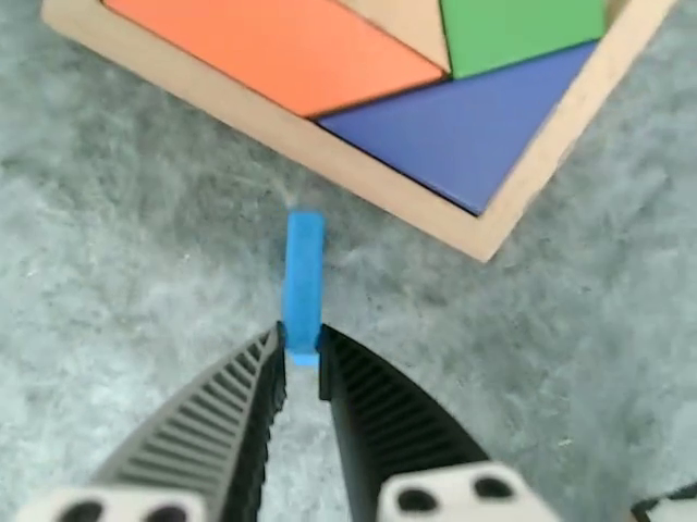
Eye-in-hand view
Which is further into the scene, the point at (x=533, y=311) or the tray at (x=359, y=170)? The point at (x=533, y=311)
